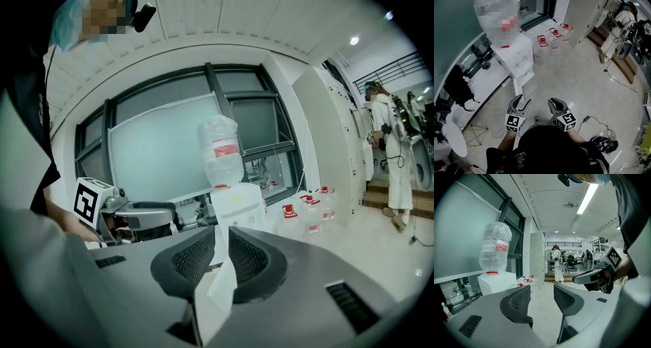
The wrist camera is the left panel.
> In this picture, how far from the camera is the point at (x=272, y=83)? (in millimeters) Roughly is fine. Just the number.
1278
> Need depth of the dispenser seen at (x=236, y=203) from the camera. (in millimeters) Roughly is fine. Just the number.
595
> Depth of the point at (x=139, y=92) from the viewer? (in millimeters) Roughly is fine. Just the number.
1185
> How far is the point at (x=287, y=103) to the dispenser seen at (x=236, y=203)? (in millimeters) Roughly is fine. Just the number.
1678
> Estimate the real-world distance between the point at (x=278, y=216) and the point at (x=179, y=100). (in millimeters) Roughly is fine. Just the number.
1856
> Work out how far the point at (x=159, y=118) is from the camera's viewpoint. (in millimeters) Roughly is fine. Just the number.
1185
